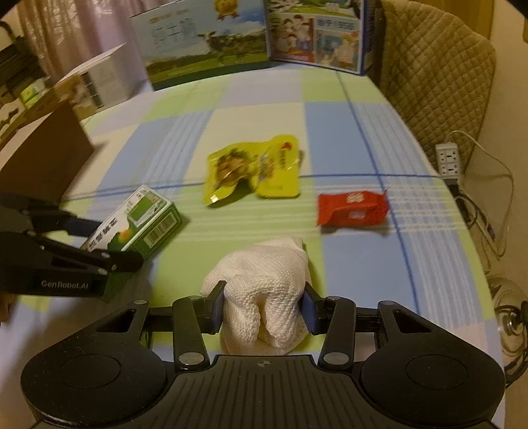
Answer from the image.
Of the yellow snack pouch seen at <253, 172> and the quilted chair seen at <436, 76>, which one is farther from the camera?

The quilted chair.

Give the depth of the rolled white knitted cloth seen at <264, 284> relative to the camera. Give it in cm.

11.9 centimetres.

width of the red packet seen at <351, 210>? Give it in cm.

3.2 centimetres.

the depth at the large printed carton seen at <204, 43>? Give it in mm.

392 millimetres.

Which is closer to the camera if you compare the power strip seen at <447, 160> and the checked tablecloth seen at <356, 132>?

The checked tablecloth.

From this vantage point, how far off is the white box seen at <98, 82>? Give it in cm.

40.3 centimetres.

